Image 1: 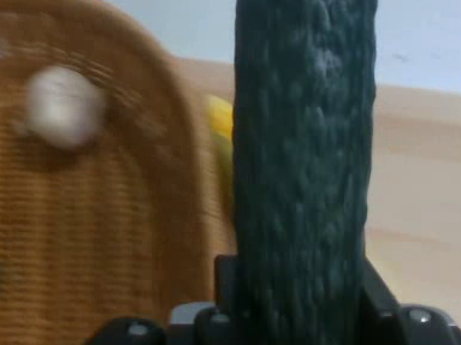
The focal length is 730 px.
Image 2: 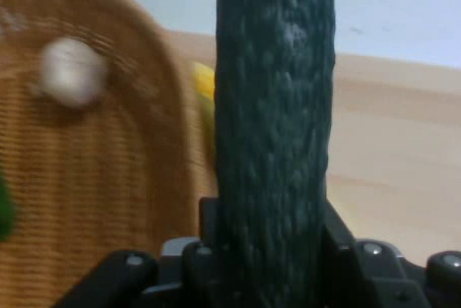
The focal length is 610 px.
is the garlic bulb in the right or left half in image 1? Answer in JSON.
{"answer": "left"}
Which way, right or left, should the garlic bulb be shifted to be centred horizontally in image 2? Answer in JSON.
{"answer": "right"}
